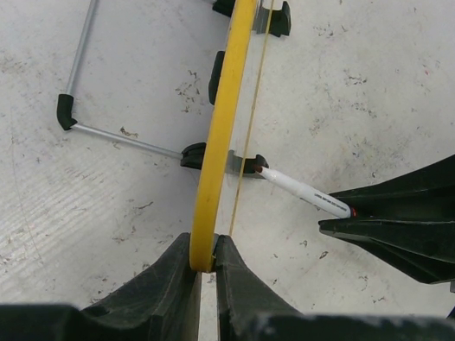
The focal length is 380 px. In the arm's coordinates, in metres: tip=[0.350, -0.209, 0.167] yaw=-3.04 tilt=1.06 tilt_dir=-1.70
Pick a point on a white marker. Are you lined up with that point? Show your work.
White marker: at (304, 191)
Going straight down, the gripper lands at: (142, 244)
Offset right in the picture ~ 0.080 m
Offset up in the picture ~ 0.032 m
Picture right, in the arm's axes = (cos(yaw), sin(yaw)) = (cos(-3.04), sin(-3.04)) = (-0.995, -0.101)
Picture up, in the arm's axes = (-sin(yaw), cos(yaw)) = (0.101, -0.995)
Move = offset right * picture right + offset up * picture up = 0.080 * (-0.995, -0.101) + 0.032 * (0.101, -0.995) = (-0.076, -0.040) m
New position = tip + move = (0.350, -0.209) + (-0.076, -0.040) = (0.274, -0.249) m
Distance to move = sqrt((-0.076)**2 + (-0.040)**2) = 0.086 m
Lined up (within 0.02 m)? 0.086 >= 0.02, so no
